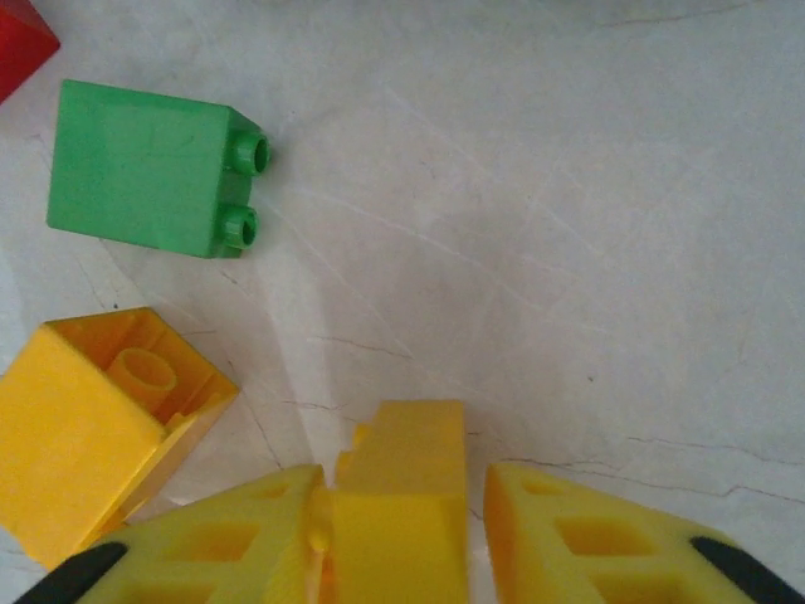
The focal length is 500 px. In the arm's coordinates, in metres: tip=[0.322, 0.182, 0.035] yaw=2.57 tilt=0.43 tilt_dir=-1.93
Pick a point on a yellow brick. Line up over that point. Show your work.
Yellow brick: at (398, 485)
Where the gripper would land: (404, 490)
Gap right in the picture ≈ 0.001 m
Gap up in the picture ≈ 0.010 m
Picture right, in the arm's axes = (cos(yaw), sin(yaw)) = (cos(2.57), sin(2.57)) = (-0.841, 0.541)
Picture up, in the arm's axes = (-sin(yaw), cos(yaw)) = (-0.541, -0.841)
Move = gap right × picture right + gap up × picture up = 0.001 × (-0.841, 0.541) + 0.010 × (-0.541, -0.841) = (-0.006, -0.008) m
Target = tip + move = (0.322, 0.182) + (-0.006, -0.008) = (0.316, 0.174) m
Distance to move = √((-0.006)² + (-0.008)²) = 0.010 m
Lined up already (within 0.02 m)? 0.010 < 0.02, so yes
